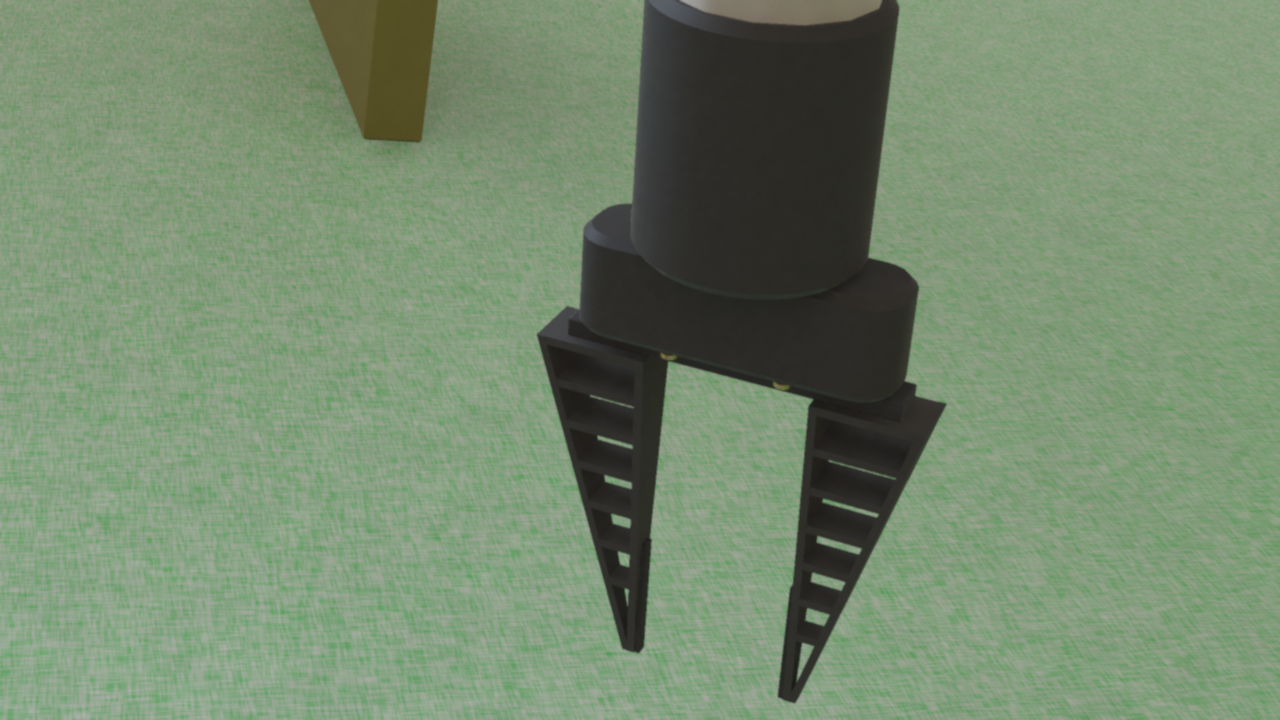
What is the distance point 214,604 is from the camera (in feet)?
6.49

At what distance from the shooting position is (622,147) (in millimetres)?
3355

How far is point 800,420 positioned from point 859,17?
206.8 cm

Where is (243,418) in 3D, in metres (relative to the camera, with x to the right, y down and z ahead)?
(-0.466, 0.069, 2.323)

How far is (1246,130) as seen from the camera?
4033 mm

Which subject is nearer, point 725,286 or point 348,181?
point 725,286

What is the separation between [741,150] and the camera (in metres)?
0.50

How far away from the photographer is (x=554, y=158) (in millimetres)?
3256

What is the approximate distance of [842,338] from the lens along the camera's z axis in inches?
20.81

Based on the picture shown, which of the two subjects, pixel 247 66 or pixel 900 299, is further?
pixel 247 66

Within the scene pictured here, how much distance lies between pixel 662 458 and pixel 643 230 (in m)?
1.88

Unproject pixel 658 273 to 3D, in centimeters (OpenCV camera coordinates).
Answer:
(0.5, -2.4, 54.3)

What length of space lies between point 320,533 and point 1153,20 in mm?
3201

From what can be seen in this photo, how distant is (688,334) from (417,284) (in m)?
2.21

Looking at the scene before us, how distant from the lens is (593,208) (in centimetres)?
308.6

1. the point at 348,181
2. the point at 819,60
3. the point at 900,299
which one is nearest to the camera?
the point at 819,60

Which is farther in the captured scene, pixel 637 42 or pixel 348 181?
pixel 637 42

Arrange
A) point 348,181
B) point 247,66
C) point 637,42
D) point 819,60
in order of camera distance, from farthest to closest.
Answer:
point 637,42 → point 247,66 → point 348,181 → point 819,60

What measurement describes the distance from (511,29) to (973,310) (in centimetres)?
129.4

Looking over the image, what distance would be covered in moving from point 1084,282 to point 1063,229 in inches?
8.84

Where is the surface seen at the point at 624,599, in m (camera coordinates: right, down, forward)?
(-0.005, 0.075, 0.621)

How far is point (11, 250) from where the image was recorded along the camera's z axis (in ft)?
8.61

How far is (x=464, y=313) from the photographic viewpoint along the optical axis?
267.3cm
